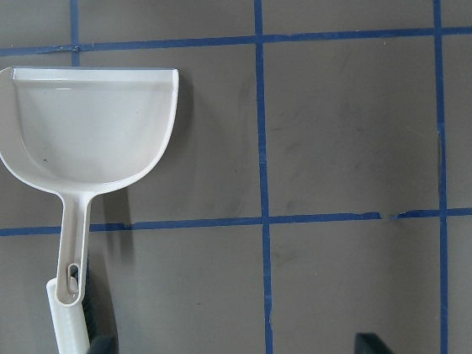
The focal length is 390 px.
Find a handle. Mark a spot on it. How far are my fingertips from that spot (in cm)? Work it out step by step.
Where the fingertips would meet: pixel (234, 346), depth ≈ 16.0 cm
Handle: pixel (76, 206), depth ≈ 45.6 cm
Forward = object depth - fingertip depth = 45.6 - 16.0 = 29.6 cm
Right of the fingertips ≈ -16.4 cm
Down from the fingertips ≈ -5.2 cm
Distance = √(forward² + right² + down²) = √(29.6² + (-16.4)² + (-5.2)²) = 34.2 cm
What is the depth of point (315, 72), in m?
0.510
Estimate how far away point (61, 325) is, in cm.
47.2
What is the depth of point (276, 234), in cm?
52.0
